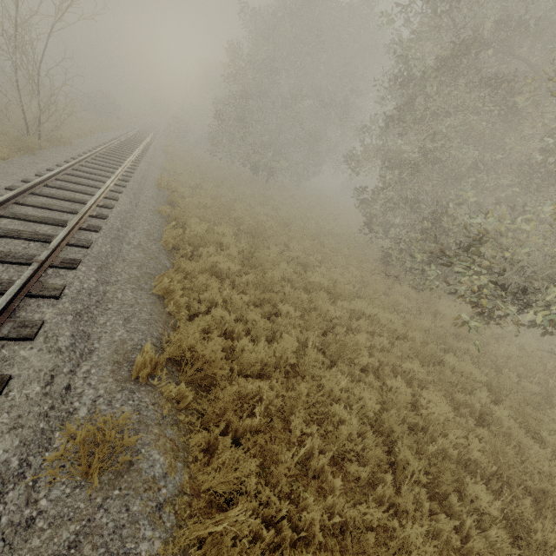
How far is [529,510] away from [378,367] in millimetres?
3110

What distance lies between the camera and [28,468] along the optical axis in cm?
255

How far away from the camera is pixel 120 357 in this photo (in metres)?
3.98

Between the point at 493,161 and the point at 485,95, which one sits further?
the point at 493,161

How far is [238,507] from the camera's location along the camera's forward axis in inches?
114

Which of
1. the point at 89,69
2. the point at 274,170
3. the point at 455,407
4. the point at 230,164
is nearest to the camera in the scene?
the point at 455,407

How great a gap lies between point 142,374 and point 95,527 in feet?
4.98

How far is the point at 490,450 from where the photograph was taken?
4785 mm

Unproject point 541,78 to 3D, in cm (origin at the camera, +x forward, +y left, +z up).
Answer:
(938, -890, 673)

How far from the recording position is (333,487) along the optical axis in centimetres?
367

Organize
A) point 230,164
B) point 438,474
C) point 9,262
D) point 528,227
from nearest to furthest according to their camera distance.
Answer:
point 438,474
point 9,262
point 528,227
point 230,164

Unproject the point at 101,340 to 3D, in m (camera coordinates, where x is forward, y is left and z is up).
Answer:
(4.14, 2.64, -0.94)

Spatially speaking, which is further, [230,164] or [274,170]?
[230,164]

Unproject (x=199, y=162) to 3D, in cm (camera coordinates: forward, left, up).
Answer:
(2675, 757, 1108)

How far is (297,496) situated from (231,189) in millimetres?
17935

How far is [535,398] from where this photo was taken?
6.34m

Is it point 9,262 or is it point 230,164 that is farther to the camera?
point 230,164

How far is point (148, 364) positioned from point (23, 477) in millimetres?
1571

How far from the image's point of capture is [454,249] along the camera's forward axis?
343 inches

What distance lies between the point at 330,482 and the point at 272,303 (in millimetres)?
3983

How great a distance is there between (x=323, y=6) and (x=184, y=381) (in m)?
24.6

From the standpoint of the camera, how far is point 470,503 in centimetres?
418

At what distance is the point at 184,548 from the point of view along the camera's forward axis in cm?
265
